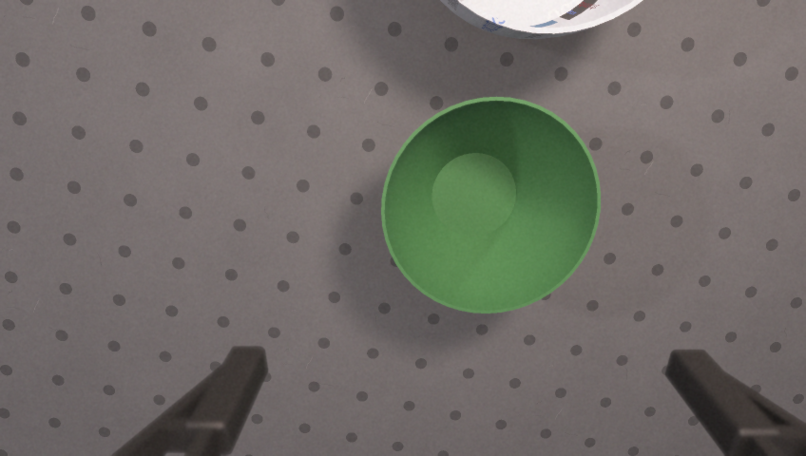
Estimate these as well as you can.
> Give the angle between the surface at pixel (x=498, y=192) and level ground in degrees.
0
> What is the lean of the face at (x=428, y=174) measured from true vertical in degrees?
37
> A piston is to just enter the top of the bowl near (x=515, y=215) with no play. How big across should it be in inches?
5.7
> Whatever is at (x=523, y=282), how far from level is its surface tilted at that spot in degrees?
65
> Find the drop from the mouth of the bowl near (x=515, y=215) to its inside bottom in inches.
2.6
